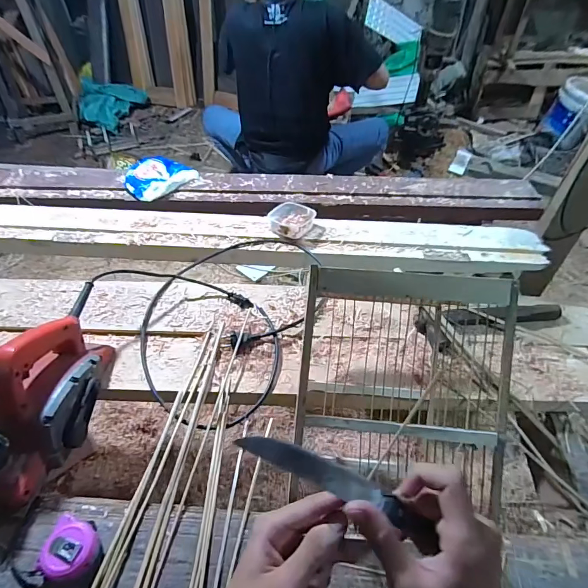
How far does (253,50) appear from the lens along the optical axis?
1346mm

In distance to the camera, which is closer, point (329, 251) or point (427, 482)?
point (427, 482)

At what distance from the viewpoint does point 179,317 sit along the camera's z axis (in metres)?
0.707

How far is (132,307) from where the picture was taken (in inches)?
28.40

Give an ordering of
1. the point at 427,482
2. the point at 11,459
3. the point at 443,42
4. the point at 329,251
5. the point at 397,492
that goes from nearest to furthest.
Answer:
the point at 427,482 → the point at 397,492 → the point at 11,459 → the point at 329,251 → the point at 443,42

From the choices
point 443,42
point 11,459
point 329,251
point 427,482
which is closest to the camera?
point 427,482

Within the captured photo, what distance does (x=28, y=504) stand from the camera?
0.456 meters

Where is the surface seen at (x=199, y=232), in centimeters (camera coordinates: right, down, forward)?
(-22.2, -14.1, 88.4)

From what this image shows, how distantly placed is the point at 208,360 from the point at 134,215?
0.487 metres

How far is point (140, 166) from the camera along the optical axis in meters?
1.022

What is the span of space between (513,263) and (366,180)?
1.392ft

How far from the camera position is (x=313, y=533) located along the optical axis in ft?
0.871

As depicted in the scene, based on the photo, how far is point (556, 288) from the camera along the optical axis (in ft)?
5.283

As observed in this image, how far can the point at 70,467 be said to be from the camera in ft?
2.784

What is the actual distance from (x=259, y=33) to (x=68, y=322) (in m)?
1.207

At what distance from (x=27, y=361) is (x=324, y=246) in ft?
1.944

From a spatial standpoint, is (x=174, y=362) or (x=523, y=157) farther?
(x=523, y=157)

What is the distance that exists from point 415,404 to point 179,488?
0.373 meters

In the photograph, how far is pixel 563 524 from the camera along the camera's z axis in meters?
0.553

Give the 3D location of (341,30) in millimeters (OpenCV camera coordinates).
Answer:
(159, -884, 1305)

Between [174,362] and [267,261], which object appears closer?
[174,362]

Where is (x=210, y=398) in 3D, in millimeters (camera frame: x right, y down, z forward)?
(-132, 167, 591)

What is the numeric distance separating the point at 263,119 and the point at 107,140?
1.560 metres
